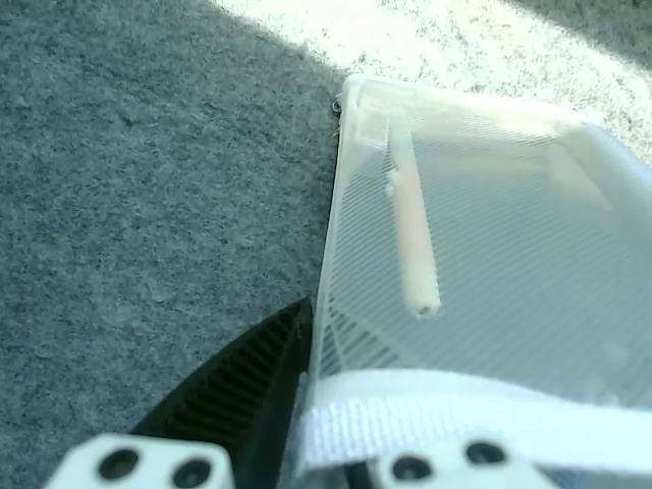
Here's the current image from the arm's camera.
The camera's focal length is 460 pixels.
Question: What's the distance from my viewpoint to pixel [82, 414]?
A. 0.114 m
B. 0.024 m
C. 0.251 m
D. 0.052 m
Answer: C.

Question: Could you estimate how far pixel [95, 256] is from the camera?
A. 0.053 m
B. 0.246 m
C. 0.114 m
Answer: B.

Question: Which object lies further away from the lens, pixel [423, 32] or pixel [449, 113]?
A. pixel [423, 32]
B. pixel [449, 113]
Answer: A.

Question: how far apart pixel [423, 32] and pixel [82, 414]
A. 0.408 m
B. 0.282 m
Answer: B.

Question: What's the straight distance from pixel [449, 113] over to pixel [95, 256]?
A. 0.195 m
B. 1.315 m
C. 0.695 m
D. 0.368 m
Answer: A.

